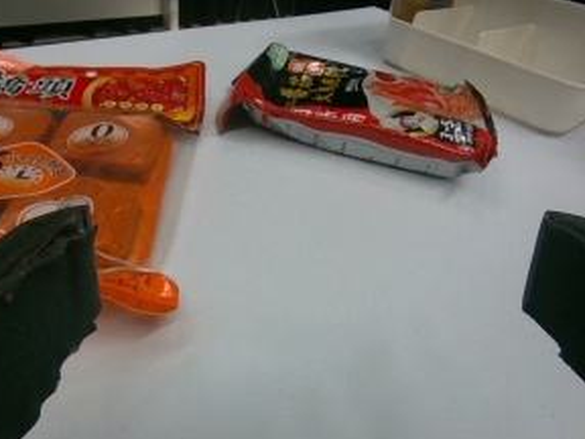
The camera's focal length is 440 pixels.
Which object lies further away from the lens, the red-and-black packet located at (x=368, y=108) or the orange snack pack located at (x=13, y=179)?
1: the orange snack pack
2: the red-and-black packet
2: the red-and-black packet
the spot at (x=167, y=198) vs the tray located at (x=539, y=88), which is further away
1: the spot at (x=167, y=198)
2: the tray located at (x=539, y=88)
2: the tray located at (x=539, y=88)
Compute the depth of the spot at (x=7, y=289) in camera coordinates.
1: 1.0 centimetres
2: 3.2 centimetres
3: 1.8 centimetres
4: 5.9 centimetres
4: 5.9 centimetres
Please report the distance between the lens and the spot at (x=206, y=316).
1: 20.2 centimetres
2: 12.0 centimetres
1: 20.2 centimetres
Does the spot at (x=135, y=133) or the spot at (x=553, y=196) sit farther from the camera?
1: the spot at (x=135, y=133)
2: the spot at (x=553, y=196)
2: the spot at (x=553, y=196)
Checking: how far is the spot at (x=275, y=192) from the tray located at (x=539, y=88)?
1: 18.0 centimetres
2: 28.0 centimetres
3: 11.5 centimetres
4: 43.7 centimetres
2: 28.0 centimetres
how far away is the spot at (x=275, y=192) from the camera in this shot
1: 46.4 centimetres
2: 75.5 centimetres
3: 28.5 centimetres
3: 28.5 centimetres
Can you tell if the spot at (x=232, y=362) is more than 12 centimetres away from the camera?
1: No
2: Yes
2: Yes
